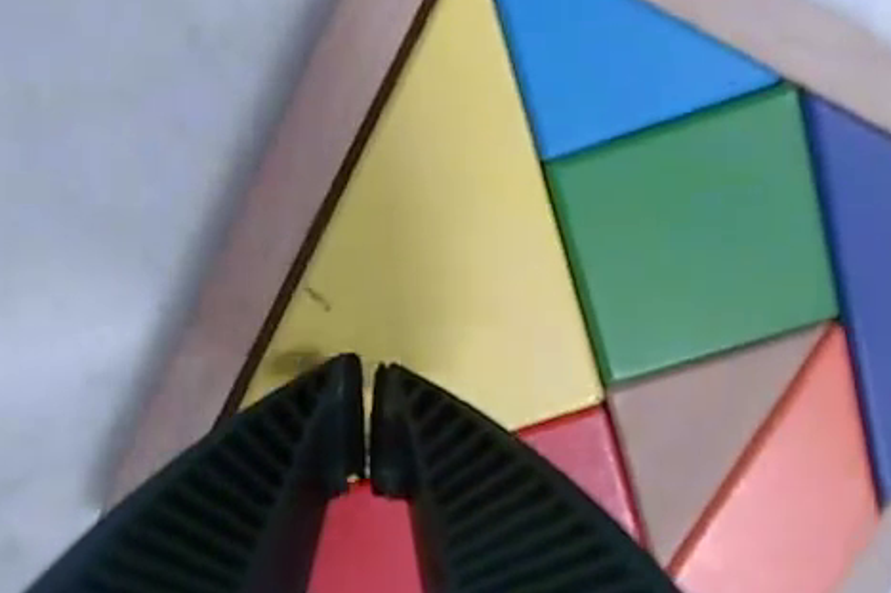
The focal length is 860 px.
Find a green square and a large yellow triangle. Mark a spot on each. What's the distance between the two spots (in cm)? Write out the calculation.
Green square: pixel (687, 218), depth ≈ 12.1 cm
Large yellow triangle: pixel (437, 275), depth ≈ 12.5 cm
Difference across the image ≈ 3.6 cm
Depth difference = 12.5 − 12.1 = 0.4 cm
Total distance = √(difference across the image² + depth difference²) = √(3.6² + 0.4²) = 3.6 cm
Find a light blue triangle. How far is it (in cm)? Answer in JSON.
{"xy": [607, 65], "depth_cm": 11.7}
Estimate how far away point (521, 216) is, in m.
0.122
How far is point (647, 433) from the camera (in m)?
0.129
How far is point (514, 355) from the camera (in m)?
0.127
